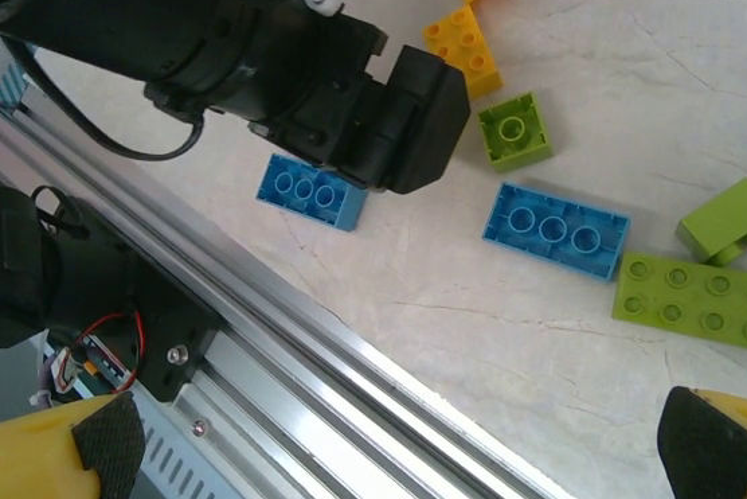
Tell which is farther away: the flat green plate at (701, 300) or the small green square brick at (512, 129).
small green square brick
